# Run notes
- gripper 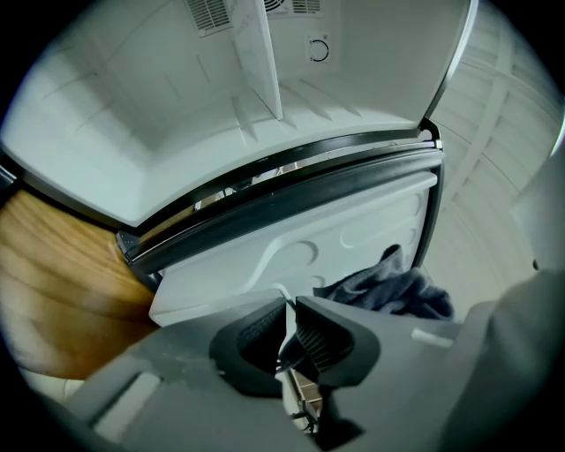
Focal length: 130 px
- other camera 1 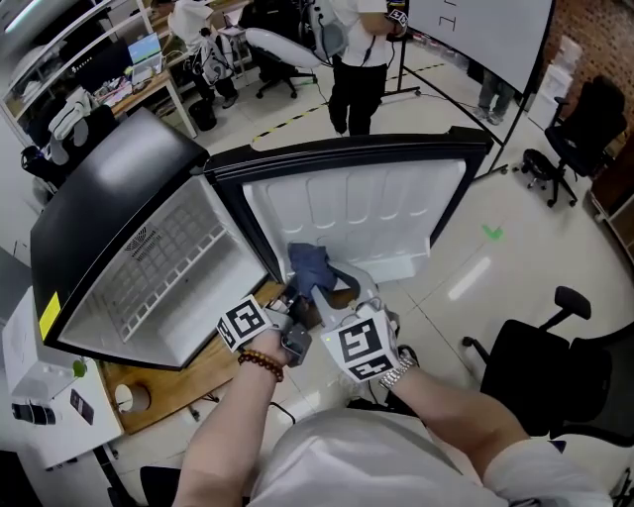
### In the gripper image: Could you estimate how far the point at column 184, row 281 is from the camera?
Roughly 10.2 centimetres.

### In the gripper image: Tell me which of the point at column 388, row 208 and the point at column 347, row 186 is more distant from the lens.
The point at column 388, row 208.

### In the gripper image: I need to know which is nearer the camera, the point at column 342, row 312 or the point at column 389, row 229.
The point at column 342, row 312.

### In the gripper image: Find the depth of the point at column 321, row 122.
Roughly 11.4 centimetres.

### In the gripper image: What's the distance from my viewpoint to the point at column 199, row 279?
Roughly 9.9 centimetres.

